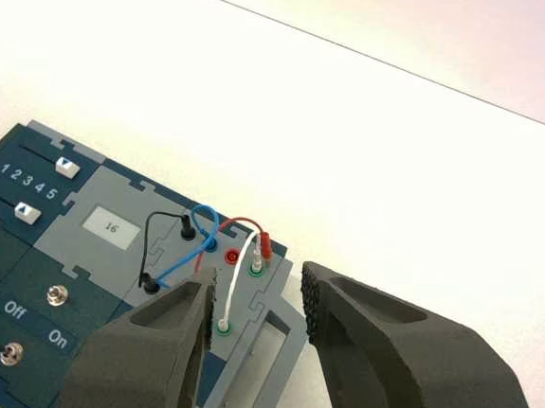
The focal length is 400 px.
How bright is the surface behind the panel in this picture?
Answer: It is very bright and looks nearly washed out to white.
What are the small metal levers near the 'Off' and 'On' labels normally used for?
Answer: They are toggle switches, normally used to turn something on or off.
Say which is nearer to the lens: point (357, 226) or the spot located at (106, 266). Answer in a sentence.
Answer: Point (357, 226) and the spot located at (106, 266) differ in depth, and the closer of them is the spot located at (106, 266).
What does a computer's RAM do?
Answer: It temporarily holds the data and programs the computer is currently using.
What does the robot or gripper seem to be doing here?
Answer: Probably manipulating cables on a panel
